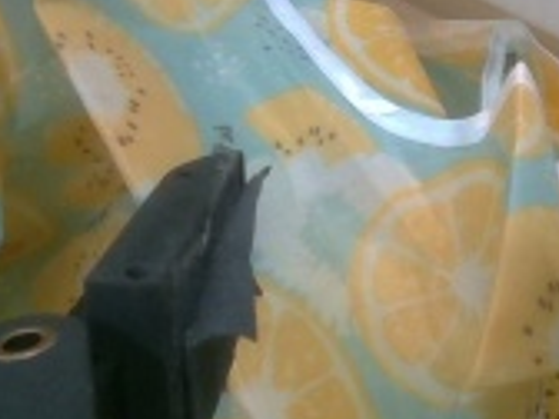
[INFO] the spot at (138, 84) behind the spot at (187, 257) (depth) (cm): 8.8
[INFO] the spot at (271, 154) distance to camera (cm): 16.2
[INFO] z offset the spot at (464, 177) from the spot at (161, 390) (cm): 8.0
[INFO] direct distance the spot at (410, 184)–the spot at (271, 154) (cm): 3.2
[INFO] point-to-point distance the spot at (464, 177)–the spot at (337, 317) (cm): 4.1
